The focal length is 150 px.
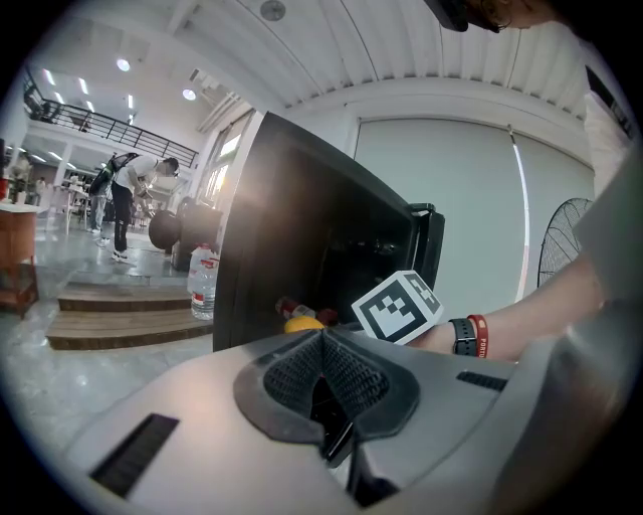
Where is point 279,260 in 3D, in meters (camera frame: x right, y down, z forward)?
(-0.136, 0.015, 0.489)

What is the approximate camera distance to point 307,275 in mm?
555

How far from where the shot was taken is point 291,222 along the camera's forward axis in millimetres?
490

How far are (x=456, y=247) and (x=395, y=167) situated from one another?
1008mm

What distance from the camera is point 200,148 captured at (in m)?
4.470

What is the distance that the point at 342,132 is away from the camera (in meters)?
1.466

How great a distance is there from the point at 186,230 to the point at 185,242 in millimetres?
153

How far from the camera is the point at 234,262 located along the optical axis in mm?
142

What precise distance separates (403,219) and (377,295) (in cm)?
25.7

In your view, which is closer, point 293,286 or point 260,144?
point 260,144

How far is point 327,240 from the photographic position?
575 mm

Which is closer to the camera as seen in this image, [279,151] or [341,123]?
[279,151]

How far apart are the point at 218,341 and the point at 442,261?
1566 mm

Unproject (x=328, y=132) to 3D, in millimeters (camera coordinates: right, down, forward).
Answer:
(82, -1499, 1556)

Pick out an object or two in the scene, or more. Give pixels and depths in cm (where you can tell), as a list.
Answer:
- water bottle (202, 282)
- person (125, 200)
- fridge wall (300, 232): 51.5 cm
- food (300, 325)

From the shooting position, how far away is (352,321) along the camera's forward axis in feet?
1.373

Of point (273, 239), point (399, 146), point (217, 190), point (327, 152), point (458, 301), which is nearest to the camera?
point (327, 152)

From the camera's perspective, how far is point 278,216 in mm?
460
